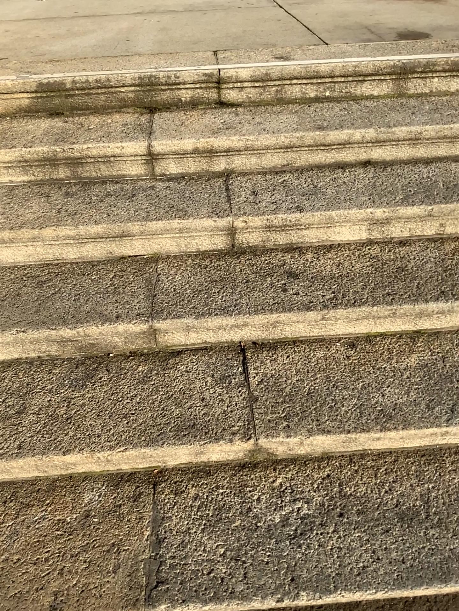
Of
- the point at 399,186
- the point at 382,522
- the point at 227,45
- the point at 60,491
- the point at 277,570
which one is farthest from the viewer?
the point at 227,45

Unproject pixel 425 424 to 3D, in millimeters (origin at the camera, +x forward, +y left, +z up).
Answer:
(1243, -484, -310)

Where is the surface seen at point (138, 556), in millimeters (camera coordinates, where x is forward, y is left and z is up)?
(1128, 200, -574)

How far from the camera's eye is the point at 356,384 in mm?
1362

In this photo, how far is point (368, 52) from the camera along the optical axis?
6.53 ft

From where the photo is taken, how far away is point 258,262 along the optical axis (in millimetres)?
1601

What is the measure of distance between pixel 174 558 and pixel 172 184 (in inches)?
46.2

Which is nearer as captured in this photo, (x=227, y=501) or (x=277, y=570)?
(x=277, y=570)

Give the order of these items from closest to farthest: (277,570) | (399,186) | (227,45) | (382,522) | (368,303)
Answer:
(277,570) < (382,522) < (368,303) < (399,186) < (227,45)

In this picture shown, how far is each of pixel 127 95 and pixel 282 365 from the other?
1208mm

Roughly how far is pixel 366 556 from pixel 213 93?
1610mm

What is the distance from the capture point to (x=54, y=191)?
1.75 meters

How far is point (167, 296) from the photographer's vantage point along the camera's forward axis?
4.83 ft

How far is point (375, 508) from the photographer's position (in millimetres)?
1212

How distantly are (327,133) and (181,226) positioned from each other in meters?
0.63

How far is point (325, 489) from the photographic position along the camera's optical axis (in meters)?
1.26

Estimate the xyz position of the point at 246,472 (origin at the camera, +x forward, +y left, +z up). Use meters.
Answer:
(1.30, -0.05, -0.45)

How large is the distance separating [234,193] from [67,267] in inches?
23.5

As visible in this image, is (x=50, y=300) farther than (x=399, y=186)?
No

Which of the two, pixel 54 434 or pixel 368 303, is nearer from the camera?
pixel 54 434

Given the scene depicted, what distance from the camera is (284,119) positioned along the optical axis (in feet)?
6.14

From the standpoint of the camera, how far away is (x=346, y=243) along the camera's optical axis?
1.65m

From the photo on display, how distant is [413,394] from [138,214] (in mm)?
974
